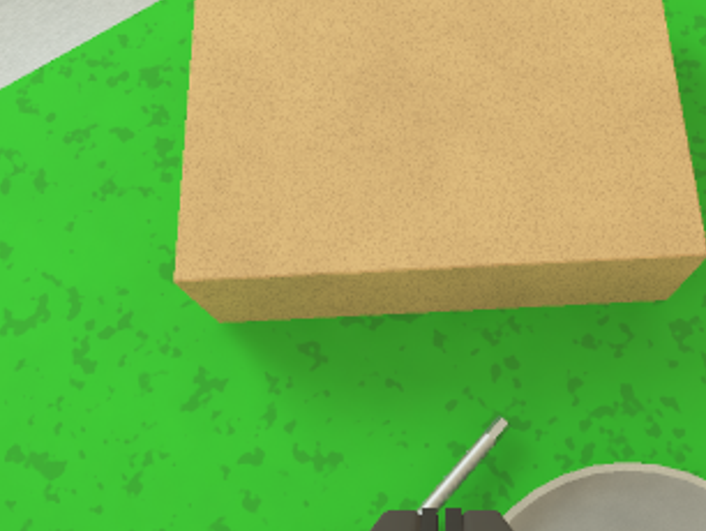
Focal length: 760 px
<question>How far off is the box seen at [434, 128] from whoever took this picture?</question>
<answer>From the look of it, the box seen at [434, 128] is 32.4cm from the camera.</answer>
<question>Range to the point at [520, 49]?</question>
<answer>The camera sees the point at [520, 49] at a depth of 33.2cm.</answer>
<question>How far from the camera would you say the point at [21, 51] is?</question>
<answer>From the viewpoint of this photo, the point at [21, 51] is 136.9cm away.</answer>
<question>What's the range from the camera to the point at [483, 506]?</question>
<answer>The image puts the point at [483, 506] at a depth of 33.4cm.</answer>
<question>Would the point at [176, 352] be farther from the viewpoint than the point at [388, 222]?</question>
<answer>yes</answer>
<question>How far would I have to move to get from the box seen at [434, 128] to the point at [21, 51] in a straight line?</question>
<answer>Going straight from the box seen at [434, 128] to the point at [21, 51] covers 124.5cm.</answer>
